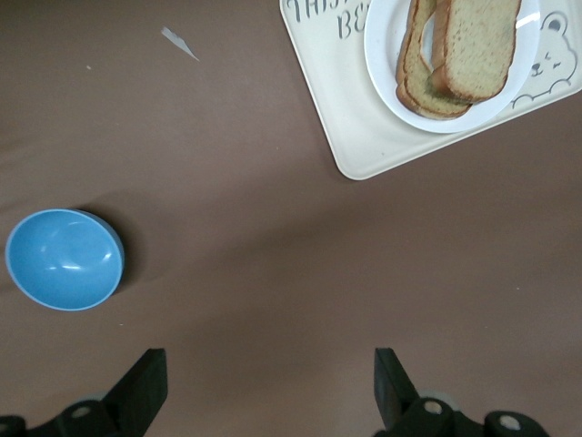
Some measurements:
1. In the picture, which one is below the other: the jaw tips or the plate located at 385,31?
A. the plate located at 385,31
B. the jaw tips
B
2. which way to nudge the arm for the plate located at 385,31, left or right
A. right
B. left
A
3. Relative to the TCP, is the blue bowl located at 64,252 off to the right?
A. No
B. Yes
A
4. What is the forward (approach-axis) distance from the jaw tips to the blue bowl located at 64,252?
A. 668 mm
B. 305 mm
B
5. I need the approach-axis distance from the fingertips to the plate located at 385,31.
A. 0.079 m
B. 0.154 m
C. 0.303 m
C
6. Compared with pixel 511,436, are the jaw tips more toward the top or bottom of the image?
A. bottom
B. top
B
